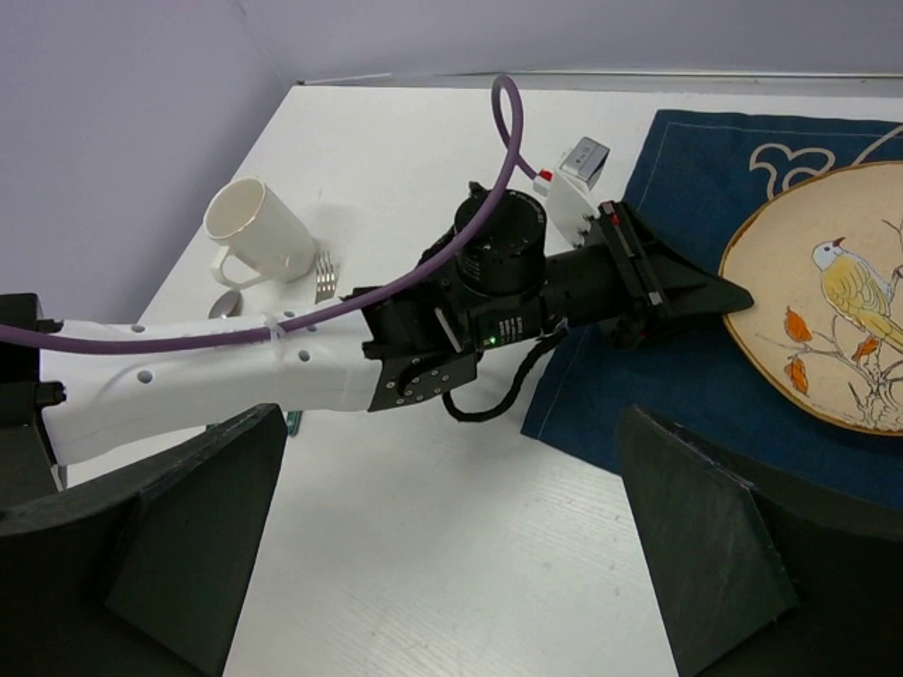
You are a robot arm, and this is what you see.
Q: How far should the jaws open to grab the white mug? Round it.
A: 0.10 m.
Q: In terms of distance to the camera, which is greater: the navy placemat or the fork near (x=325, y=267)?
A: The fork.
